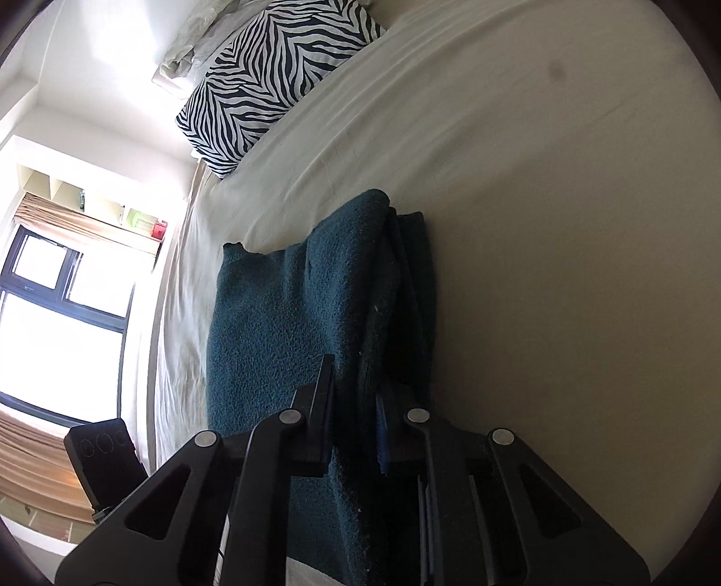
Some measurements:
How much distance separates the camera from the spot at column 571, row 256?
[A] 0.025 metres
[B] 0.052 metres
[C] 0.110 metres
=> [C]
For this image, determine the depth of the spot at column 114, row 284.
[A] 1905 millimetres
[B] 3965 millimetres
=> [A]
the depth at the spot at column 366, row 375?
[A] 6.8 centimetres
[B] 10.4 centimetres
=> [B]
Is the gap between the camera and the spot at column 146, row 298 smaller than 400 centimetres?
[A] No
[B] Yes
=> [B]
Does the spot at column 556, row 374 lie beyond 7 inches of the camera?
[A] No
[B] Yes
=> [A]
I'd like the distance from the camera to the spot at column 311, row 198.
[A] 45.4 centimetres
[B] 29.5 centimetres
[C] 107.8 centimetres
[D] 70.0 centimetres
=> [B]
